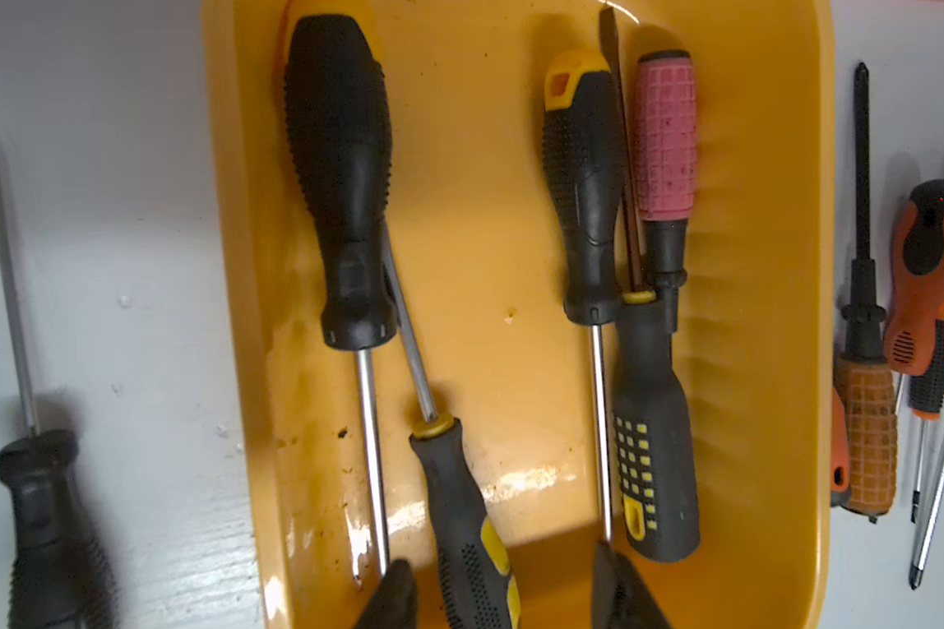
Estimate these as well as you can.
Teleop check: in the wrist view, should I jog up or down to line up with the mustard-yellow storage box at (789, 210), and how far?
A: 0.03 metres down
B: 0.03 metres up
B
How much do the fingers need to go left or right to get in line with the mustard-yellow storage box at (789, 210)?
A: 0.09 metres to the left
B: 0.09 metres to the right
B
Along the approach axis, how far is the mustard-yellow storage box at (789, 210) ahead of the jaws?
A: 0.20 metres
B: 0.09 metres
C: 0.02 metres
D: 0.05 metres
B
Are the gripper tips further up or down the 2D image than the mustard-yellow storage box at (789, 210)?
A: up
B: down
B
